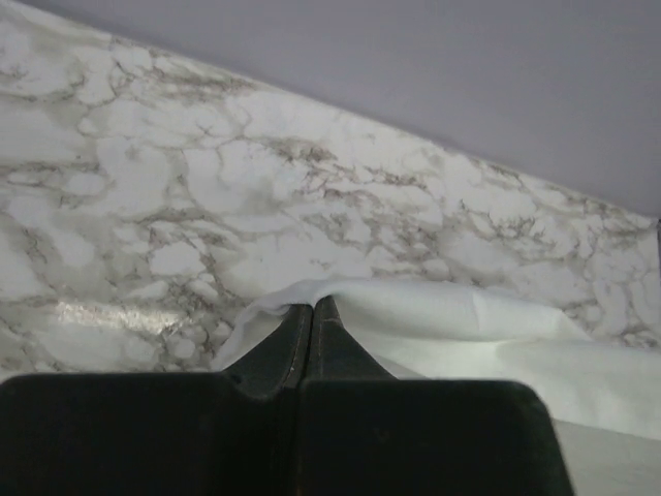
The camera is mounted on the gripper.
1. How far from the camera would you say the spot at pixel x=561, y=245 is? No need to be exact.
68 centimeters, roughly.
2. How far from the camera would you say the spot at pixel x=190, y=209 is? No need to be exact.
47 centimeters, roughly.
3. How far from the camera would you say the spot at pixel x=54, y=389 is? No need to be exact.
3 centimeters, roughly.
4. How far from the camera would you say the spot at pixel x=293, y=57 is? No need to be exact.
49 centimeters, roughly.
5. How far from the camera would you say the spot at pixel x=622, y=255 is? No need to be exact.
73 centimeters, roughly.
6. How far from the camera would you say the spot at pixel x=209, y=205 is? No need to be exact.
48 centimeters, roughly.
